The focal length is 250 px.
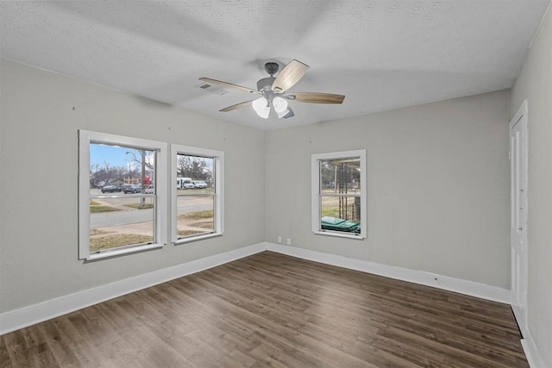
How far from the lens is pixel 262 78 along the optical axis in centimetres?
275

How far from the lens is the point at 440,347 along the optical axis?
224cm

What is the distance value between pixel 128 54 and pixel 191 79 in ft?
2.28

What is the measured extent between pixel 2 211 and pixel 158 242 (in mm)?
1705

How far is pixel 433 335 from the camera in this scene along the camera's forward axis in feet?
7.93

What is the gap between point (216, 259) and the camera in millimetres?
4531

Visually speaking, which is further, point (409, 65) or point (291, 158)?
point (291, 158)

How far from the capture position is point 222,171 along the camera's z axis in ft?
15.4

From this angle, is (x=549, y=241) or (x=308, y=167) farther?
(x=308, y=167)

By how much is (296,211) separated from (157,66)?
11.5ft

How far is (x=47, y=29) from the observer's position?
6.59 feet

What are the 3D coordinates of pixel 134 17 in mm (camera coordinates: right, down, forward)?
(-1046, -1227, 1860)

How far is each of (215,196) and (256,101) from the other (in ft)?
8.40

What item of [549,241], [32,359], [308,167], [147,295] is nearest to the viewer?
[549,241]

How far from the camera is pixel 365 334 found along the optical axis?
2.44m

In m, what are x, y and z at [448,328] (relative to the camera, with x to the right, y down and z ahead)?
(1.73, 1.46, 2.54)

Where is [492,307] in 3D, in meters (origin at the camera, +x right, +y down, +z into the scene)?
(2.57, 1.46, 2.99)

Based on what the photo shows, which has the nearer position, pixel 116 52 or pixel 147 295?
pixel 116 52

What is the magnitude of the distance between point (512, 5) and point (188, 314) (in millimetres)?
3865

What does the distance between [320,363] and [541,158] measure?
2.31 meters

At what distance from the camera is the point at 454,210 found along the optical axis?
3.48 m

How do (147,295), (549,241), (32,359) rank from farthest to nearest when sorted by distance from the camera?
1. (147,295)
2. (32,359)
3. (549,241)

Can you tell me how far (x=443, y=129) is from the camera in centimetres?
356
